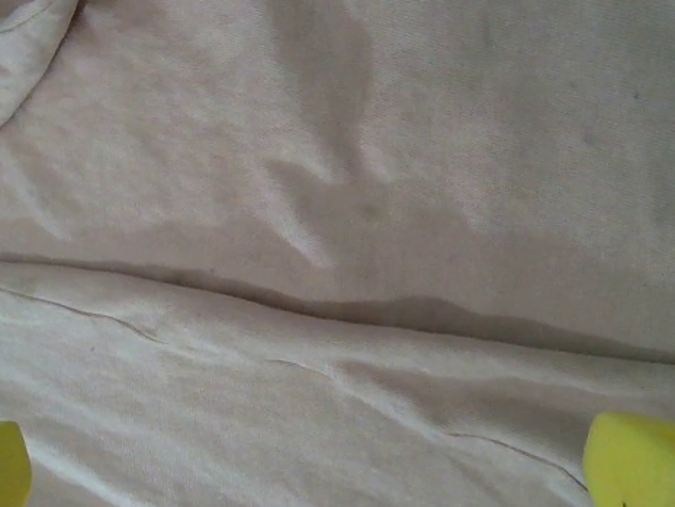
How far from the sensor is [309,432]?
192 mm

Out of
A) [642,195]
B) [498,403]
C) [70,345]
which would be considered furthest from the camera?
[70,345]

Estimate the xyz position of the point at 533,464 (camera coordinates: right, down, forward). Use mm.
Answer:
(55, 60, 167)

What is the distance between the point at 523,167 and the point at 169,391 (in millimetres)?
147

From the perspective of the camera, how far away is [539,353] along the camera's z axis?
157 millimetres

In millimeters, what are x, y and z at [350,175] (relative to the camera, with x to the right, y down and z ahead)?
(4, -23, 164)

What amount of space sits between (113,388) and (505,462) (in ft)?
0.48

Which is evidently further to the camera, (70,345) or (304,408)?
(70,345)

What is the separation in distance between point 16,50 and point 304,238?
0.407 ft

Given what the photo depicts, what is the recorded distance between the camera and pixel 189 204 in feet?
0.61

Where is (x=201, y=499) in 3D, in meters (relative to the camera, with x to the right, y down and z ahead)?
(-0.053, 0.094, 0.218)

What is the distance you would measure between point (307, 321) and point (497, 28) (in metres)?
0.10

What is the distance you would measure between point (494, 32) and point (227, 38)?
0.08 metres

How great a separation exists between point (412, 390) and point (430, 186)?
0.06 meters

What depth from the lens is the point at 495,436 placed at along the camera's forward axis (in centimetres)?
16.8

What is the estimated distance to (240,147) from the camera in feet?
0.57

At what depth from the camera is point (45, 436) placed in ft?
0.80

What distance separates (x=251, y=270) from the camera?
0.605 ft

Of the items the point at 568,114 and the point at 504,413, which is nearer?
the point at 568,114

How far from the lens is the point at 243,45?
165 mm

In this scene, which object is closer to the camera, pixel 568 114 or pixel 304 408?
pixel 568 114

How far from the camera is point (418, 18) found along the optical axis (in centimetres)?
14.6

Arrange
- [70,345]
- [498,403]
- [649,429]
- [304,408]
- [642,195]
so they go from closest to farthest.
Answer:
[649,429] < [642,195] < [498,403] < [304,408] < [70,345]
